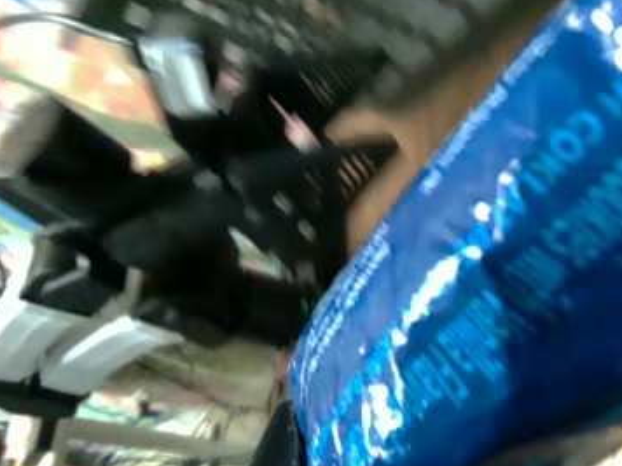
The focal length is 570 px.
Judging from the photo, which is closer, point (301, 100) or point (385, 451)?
point (385, 451)

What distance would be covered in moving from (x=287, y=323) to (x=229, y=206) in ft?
0.65

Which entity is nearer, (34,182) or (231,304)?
(34,182)

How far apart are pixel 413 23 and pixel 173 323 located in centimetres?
27.9

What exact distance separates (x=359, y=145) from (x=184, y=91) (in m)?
0.10

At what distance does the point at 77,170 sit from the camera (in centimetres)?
32.5

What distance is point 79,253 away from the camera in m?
0.37

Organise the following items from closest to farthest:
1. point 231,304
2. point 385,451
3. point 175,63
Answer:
1. point 385,451
2. point 175,63
3. point 231,304

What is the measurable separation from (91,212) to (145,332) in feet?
0.45

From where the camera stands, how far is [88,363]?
0.49 metres

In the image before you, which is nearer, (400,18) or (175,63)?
(175,63)

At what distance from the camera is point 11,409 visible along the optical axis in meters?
0.52

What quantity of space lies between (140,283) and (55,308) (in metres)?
0.06

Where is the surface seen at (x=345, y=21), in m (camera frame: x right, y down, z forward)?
(0.024, -0.149, 0.401)

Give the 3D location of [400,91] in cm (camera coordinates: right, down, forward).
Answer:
(7.4, -11.6, 46.3)

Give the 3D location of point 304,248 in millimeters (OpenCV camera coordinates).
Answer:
(-3, 8, 298)

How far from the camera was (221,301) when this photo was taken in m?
0.43

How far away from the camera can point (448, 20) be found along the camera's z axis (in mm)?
404

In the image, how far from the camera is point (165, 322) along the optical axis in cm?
42.0

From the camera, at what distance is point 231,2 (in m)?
0.39

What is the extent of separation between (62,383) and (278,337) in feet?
0.70

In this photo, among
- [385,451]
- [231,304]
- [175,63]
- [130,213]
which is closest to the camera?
[385,451]

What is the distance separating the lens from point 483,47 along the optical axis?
0.41 m
